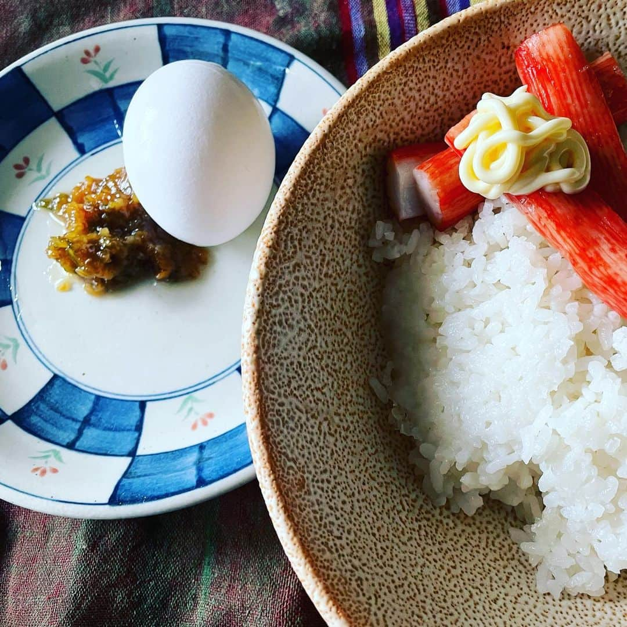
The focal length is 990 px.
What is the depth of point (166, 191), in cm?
32.1
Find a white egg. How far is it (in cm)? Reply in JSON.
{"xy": [198, 151], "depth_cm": 31.5}
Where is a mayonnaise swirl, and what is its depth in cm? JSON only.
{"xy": [520, 149], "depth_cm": 24.2}
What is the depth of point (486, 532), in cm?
26.7
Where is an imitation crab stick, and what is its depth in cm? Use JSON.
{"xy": [444, 190], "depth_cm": 26.4}
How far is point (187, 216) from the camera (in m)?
0.326
